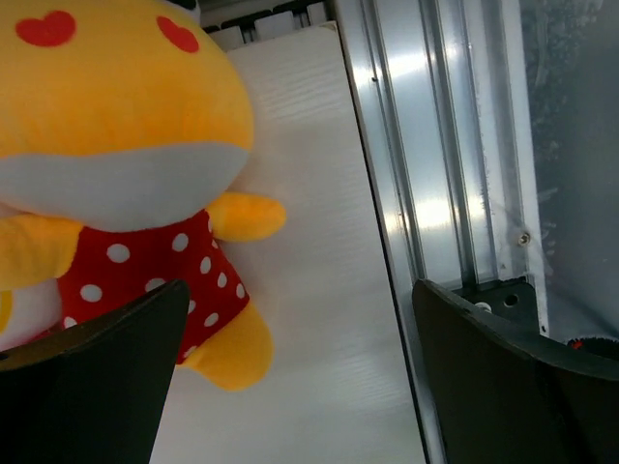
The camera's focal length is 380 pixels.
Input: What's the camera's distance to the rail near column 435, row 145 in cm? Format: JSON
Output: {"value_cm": 20.9}
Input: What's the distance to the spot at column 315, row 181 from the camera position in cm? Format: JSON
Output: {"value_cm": 21.6}
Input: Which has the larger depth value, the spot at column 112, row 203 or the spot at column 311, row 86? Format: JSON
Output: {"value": "spot at column 311, row 86"}
